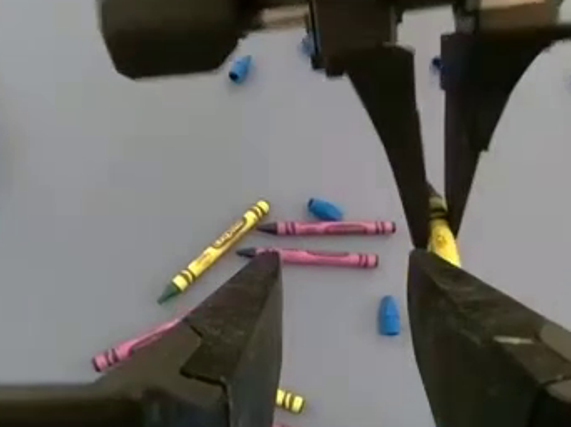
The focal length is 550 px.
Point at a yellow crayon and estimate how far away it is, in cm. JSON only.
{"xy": [259, 209], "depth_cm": 35.4}
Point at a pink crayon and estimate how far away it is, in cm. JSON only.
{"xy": [293, 256], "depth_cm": 34.6}
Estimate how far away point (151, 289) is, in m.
0.326
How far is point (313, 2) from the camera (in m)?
0.155
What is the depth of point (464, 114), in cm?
16.8
